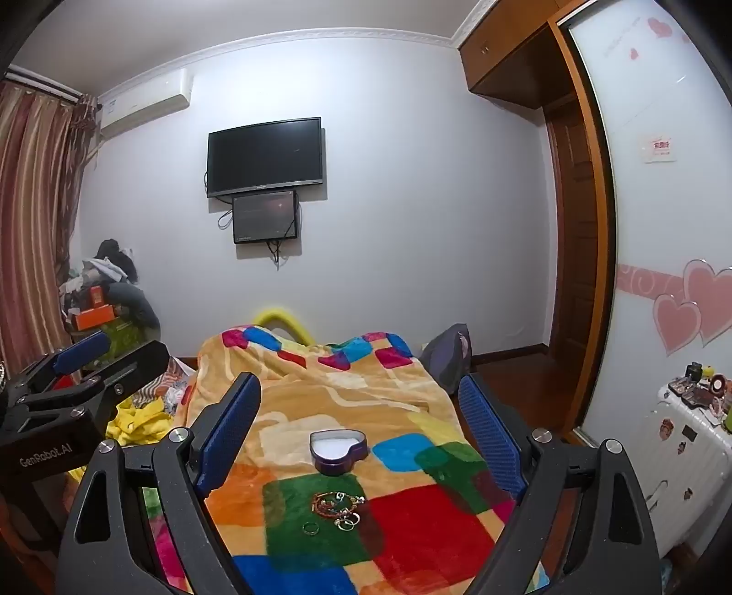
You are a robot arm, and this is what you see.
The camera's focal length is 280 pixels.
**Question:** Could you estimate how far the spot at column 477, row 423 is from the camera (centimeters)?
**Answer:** About 10.6 centimeters

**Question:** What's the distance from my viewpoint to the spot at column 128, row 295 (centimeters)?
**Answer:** About 137.7 centimeters

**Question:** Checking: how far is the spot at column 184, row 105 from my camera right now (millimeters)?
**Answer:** About 1330 millimeters

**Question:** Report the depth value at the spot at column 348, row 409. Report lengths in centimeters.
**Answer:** About 56.7 centimeters

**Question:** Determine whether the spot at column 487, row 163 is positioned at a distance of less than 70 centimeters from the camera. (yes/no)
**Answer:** No

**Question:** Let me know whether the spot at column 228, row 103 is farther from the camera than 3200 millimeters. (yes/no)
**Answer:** No

